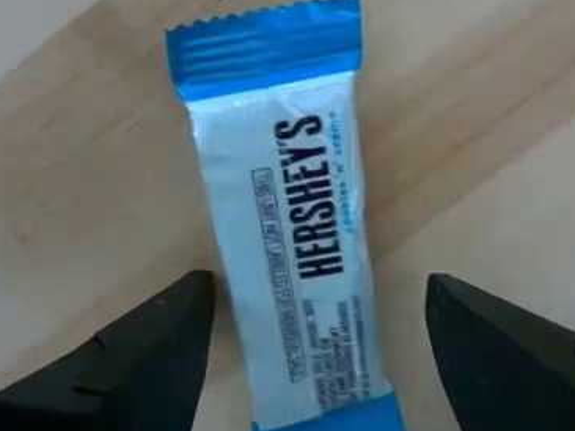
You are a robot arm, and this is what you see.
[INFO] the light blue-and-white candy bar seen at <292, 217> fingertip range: 2.5 cm
